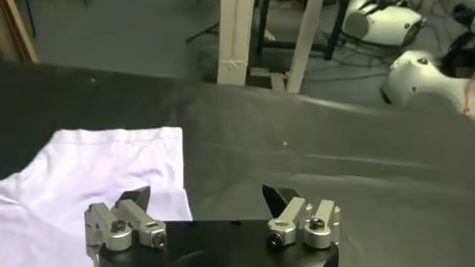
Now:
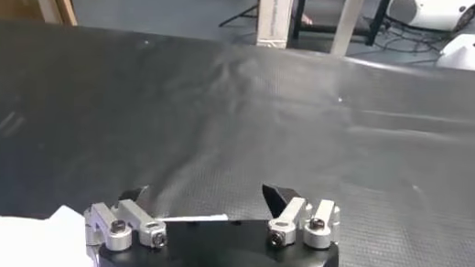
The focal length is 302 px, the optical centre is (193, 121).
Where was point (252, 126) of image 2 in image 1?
[196, 178]
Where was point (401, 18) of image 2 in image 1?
[355, 34]
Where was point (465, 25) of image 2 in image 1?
[411, 40]
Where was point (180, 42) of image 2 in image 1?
[128, 80]
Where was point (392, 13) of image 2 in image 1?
[347, 29]
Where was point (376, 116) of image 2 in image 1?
[320, 161]
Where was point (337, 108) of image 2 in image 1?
[281, 153]
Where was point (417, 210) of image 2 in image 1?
out of view
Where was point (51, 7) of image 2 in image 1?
[3, 28]
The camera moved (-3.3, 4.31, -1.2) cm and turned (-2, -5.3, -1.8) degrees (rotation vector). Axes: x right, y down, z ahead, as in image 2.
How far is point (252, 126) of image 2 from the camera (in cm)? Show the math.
Same point in image 1: (196, 178)
Lens distortion: small
Corrected for the turn = (196, 178) rotated by (2, 5.3, 1.8) degrees = (222, 168)
Disparity in y = 168 - 126 = 42 px
Pixels from centre = 168 - 121 = 47 px
Depth = (focal length * move down - pixels from centre * move ahead) / disparity = (302 * 4.31 - 47 * (-1.2)) / 42 = (1301.62 - (-56.4)) / 42 = 1358.02 / 42 = 32.3 cm
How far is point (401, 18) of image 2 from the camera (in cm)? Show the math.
Same point in image 1: (355, 34)
Lens distortion: small
Corrected for the turn = (355, 34) rotated by (2, 5.3, 1.8) degrees = (398, 23)
Disparity in y = 23 - 18 = 5 px, too small to triangulate
Depth by eye ≈ 215.0 cm
